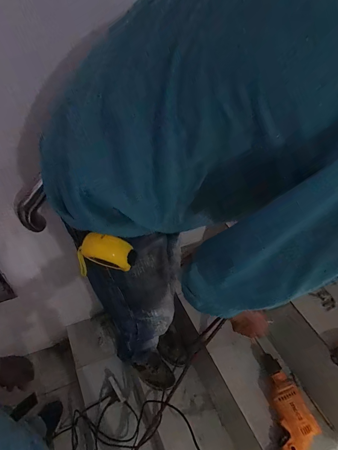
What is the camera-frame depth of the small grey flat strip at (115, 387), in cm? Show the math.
Edge pixels: (109, 376), (123, 402)
True size parallel to the image plane: about 13.5 cm
Size in pixels = sqrt((123 - 109)^2 + (402 - 376)^2) = 30 px
Focal length: about 260 px
Depth = focal length * true size / size in pixels = 260 * 13.5 / 30 = 117.0 cm
